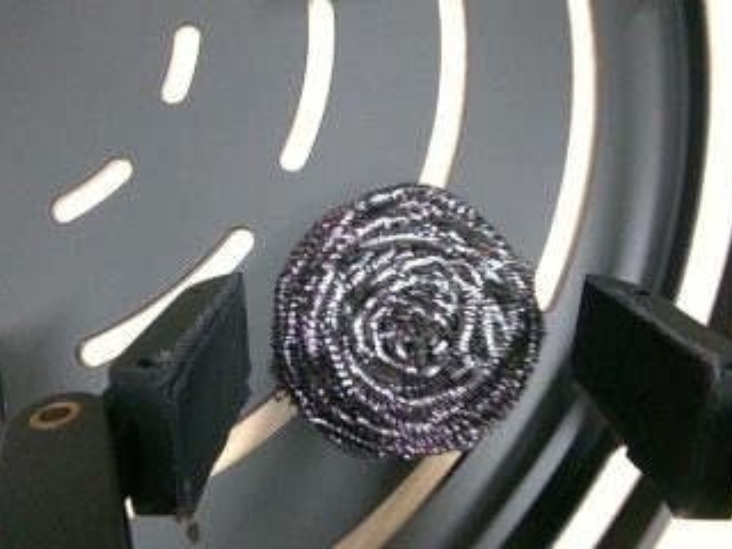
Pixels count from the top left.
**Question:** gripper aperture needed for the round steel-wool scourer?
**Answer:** 5.6 centimetres

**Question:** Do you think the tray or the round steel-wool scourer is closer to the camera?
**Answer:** The round steel-wool scourer

